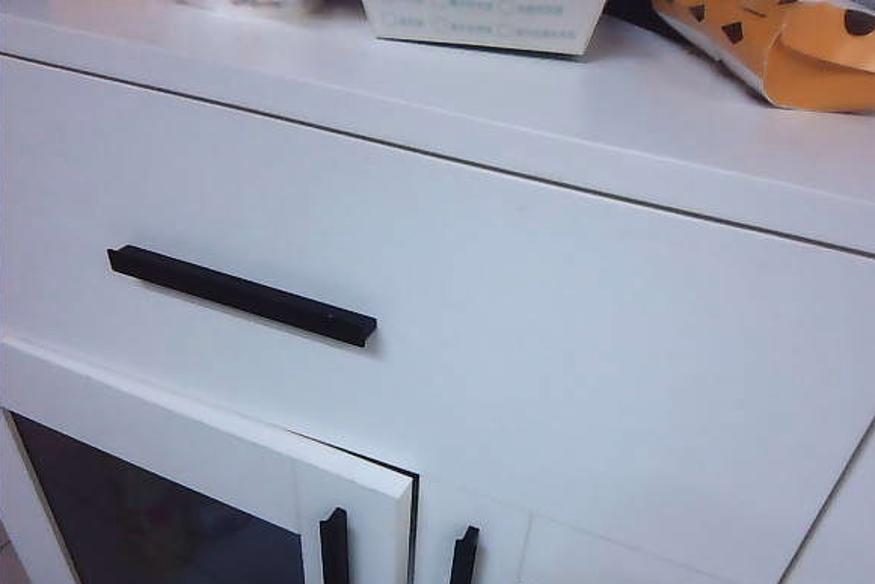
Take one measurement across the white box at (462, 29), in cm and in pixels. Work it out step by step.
True size ≈ 11.0 cm
Edge pixels: (373, 29), (595, 29)
Size in pixels = 595 − 373 = 222 px
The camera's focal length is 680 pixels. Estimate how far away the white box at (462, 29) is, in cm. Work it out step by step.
Distance = focal length × true size ÷ size in pixels = 680 × 11.0 ÷ 222 = 33.7 cm
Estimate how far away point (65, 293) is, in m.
0.410
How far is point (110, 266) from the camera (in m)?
0.384
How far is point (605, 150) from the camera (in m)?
0.260
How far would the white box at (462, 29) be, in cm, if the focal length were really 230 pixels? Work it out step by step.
Distance = focal length × true size ÷ size in pixels = 230 × 11.0 ÷ 222 = 11.4 cm
